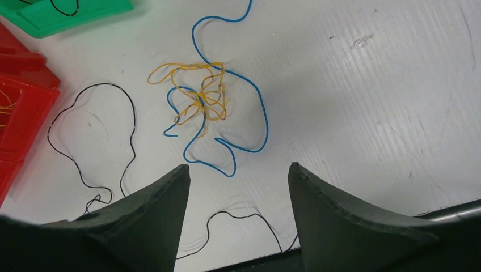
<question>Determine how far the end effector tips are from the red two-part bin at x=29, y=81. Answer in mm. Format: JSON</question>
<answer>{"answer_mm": 247}</answer>
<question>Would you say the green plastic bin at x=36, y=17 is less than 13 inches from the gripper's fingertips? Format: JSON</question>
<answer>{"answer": true}</answer>
